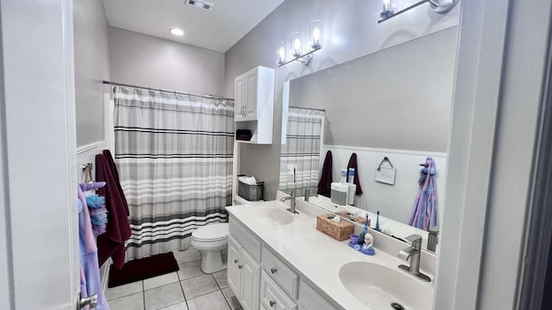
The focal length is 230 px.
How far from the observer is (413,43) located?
1221 millimetres

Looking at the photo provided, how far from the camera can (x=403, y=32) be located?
1224mm

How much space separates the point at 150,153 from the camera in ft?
8.52

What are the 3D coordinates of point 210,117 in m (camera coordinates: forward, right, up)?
(2.87, -0.80, 0.46)

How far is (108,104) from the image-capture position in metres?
2.33

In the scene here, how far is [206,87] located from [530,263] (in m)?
3.62

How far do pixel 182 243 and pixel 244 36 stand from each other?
267 centimetres

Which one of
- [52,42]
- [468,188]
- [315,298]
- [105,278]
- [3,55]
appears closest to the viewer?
[3,55]

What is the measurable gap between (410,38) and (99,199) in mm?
1723

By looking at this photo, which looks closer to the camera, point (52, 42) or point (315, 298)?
point (52, 42)

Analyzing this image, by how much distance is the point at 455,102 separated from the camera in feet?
1.46

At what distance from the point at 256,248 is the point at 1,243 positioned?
1368 millimetres

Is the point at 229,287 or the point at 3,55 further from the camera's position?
the point at 229,287

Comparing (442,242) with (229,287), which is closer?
(442,242)

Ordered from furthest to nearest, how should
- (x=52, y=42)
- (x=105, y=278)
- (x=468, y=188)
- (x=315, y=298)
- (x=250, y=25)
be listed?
(x=250, y=25), (x=105, y=278), (x=315, y=298), (x=52, y=42), (x=468, y=188)

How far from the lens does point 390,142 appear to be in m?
1.36

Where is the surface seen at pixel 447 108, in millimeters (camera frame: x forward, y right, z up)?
(1095, 810, 220)

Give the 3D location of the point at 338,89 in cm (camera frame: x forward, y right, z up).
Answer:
(168, 45, 47)

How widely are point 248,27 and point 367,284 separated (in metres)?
2.75

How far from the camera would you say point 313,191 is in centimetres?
191

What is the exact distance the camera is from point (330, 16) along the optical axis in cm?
167

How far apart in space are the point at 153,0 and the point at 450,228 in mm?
2874

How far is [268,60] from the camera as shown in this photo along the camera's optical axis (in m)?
2.44
